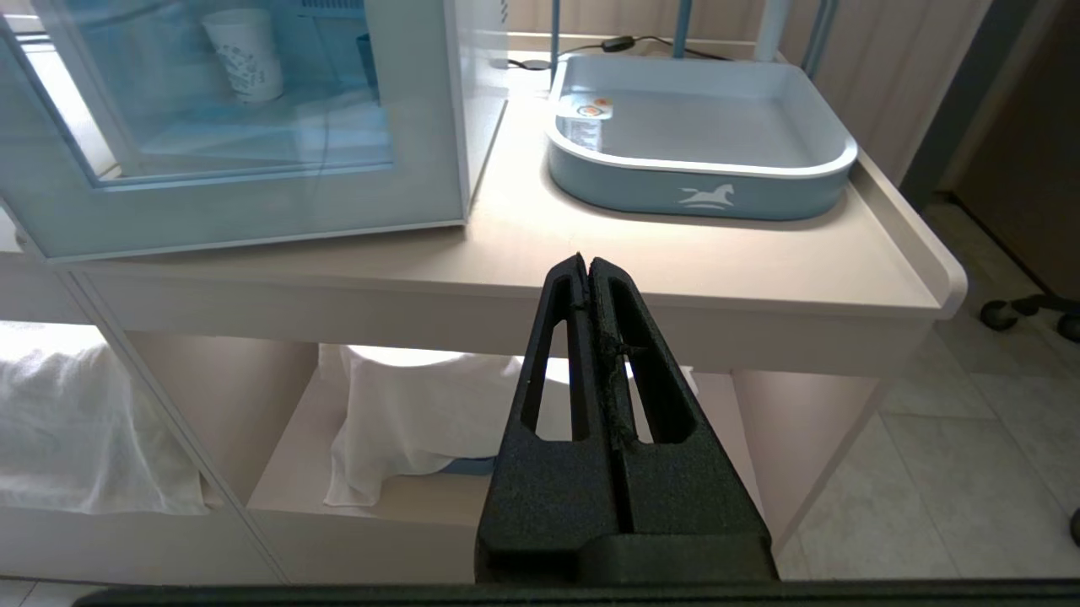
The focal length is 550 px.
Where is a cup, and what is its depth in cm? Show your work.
Position in the image: (238, 28)
Opposite edges: (220, 60), (275, 49)
Size in pixels = sqrt((275 - 220)^2 + (60 - 49)^2) = 56 px
Physical size ≈ 6.0 cm
Distance from the camera = focal length * physical size / size in pixels = 550 * 6.0 / 56 = 58.9 cm
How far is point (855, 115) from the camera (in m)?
1.039
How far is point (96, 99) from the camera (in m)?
0.521
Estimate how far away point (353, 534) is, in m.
0.881
